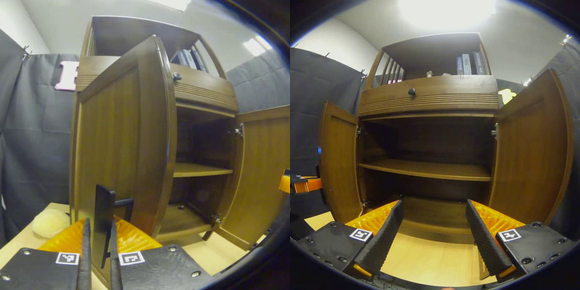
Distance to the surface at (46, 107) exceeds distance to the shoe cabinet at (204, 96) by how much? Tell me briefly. 376 mm behind.
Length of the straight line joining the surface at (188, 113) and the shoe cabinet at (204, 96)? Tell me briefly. It's about 114 mm.
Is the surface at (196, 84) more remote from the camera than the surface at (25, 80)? no
